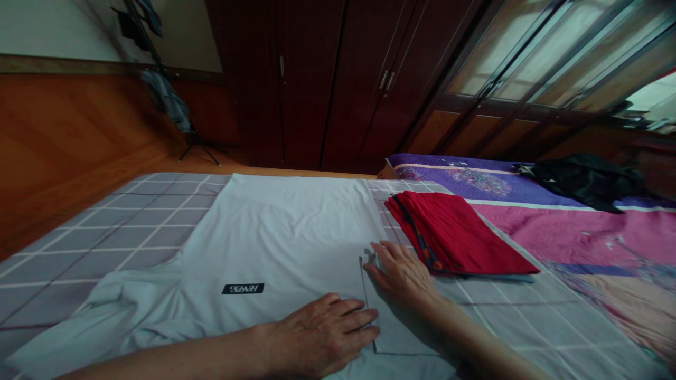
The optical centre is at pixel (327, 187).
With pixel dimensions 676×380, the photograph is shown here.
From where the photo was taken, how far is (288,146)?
1.536 m

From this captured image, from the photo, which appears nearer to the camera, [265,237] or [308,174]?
[265,237]

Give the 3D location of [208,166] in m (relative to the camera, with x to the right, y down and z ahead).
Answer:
(-1.244, -0.293, 1.732)

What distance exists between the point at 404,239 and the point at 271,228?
30.6 centimetres

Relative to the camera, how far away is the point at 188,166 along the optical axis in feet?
5.525

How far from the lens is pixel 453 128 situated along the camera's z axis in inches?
55.38

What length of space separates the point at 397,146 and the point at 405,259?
154.8cm

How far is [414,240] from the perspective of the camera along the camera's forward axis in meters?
0.373

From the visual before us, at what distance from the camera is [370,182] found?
0.573 metres

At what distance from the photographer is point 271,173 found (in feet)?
5.643

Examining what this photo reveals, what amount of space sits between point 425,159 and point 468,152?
0.821m

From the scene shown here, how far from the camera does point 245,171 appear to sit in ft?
5.698

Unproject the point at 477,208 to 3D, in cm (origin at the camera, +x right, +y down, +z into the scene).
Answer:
(75.7, 13.7, 82.9)

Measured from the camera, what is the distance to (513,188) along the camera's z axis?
1.019 m

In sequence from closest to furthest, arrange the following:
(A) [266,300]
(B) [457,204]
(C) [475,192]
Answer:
(A) [266,300], (B) [457,204], (C) [475,192]

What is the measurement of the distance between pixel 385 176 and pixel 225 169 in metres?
1.590

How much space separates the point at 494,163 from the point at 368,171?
3.181 ft

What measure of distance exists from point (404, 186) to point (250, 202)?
1.644ft

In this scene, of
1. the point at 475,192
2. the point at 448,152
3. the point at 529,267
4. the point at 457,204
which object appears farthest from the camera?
the point at 448,152

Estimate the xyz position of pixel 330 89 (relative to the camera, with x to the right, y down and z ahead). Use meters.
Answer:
(0.025, -0.942, 1.196)

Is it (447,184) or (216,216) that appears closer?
(216,216)

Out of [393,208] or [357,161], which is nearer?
[393,208]

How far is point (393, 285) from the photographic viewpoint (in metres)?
0.256
